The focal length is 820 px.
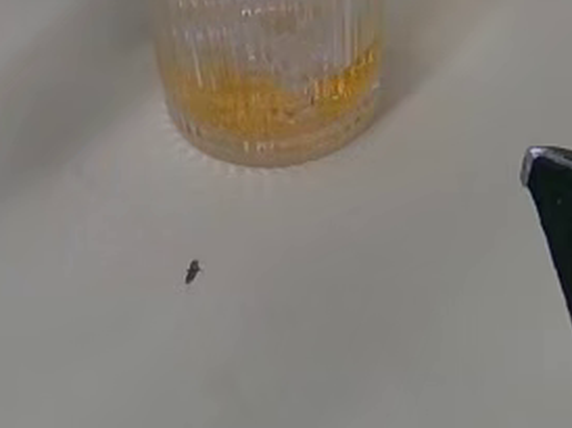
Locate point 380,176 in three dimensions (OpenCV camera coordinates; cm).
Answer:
(2.6, -1.1, 23.9)

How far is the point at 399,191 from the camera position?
0.772 ft

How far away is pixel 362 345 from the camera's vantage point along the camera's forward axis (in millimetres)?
205

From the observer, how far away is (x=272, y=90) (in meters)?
0.224

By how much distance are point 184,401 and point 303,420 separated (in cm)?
2.8

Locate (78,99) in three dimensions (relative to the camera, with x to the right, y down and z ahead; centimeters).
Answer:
(-6.9, -3.8, 26.5)

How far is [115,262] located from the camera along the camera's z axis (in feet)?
0.734

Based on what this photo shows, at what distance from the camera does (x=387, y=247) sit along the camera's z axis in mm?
224

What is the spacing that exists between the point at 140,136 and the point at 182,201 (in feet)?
0.101

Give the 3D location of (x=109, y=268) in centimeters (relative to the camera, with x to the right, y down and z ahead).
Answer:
(-4.8, 1.5, 22.3)

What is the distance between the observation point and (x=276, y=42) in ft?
0.692

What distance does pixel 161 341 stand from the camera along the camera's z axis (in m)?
0.207

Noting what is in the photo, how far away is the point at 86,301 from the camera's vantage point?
216 mm

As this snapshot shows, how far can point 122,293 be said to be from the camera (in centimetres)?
21.7

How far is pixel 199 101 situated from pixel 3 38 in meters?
0.100

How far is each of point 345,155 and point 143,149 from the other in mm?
61

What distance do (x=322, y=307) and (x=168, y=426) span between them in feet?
0.158
